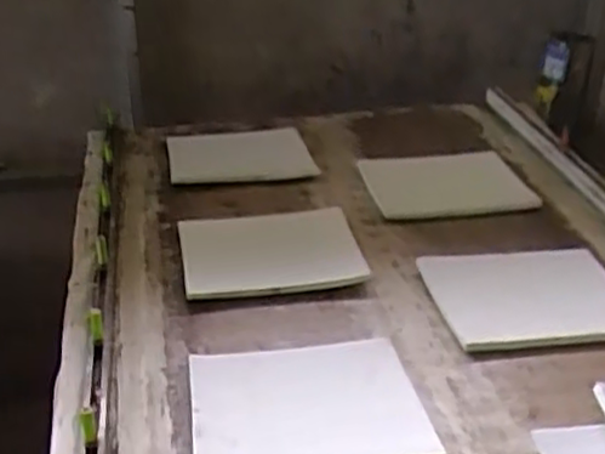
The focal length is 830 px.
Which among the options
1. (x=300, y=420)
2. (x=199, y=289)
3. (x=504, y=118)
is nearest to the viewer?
(x=300, y=420)

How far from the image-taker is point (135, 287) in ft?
3.702

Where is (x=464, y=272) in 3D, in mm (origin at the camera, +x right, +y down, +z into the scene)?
(223, 63, 1144)

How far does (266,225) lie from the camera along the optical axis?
1232 millimetres

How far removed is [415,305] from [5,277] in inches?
40.99

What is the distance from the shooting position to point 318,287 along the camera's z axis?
43.93 inches

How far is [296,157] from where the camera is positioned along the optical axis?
55.83 inches

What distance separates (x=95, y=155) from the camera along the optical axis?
143.6cm

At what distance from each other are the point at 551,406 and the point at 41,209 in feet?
3.904

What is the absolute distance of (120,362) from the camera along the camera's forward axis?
39.30 inches

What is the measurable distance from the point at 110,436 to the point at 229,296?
26.3 cm

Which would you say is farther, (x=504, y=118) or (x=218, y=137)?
(x=504, y=118)

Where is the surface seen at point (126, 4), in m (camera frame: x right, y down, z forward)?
(-0.328, -0.413, 1.546)

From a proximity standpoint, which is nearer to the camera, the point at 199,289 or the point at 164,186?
the point at 199,289

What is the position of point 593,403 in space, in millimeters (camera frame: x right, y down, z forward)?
(326, 198, 931)

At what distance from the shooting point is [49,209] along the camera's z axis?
1737 mm

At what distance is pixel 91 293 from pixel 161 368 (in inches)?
6.58

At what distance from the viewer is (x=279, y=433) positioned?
0.870 meters

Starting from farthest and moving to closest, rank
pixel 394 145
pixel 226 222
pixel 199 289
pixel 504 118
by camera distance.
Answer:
pixel 504 118 → pixel 394 145 → pixel 226 222 → pixel 199 289

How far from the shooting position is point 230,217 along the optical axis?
1.272 meters

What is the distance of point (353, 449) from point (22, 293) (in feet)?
3.767

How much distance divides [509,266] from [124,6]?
864mm

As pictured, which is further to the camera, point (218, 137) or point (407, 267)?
point (218, 137)
